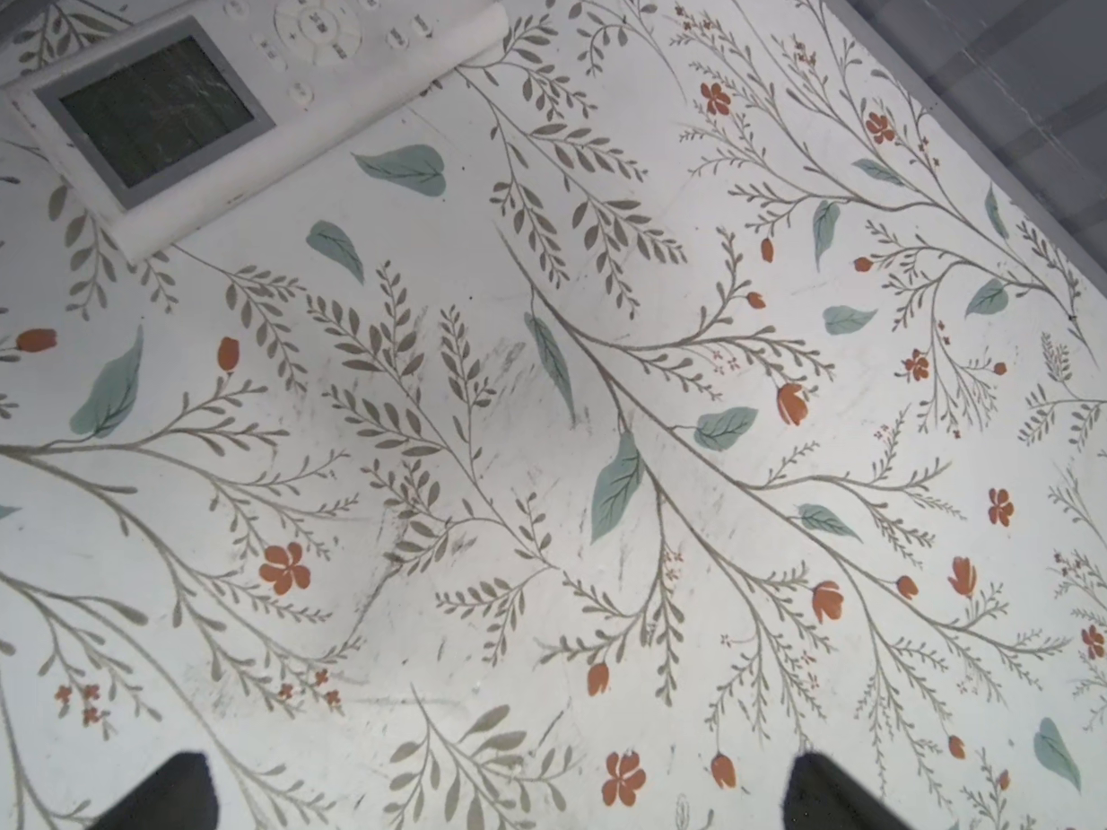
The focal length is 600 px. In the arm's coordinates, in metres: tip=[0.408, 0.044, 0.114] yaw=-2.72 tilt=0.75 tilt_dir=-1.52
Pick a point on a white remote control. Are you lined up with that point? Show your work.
White remote control: at (201, 102)
Spot straight below the gripper: (397, 686)
Error right in the picture ≈ -0.067 m
Error up in the picture ≈ 0.161 m
Picture right, in the arm's axes = (cos(yaw), sin(yaw)) = (cos(-2.72), sin(-2.72)) = (-0.912, -0.409)
Picture up, in the arm's axes = (-sin(yaw), cos(yaw)) = (0.409, -0.912)
Move = error right × picture right + error up × picture up = -0.067 × (-0.912, -0.409) + 0.161 × (0.409, -0.912) = (0.127, -0.119) m
Target = tip + move = (0.408, 0.044) + (0.127, -0.119) = (0.535, -0.075) m
Distance to move = √(0.127² + (-0.119)²) = 0.174 m
Lined up (within 0.02 m)? 0.174 ≥ 0.02, so no
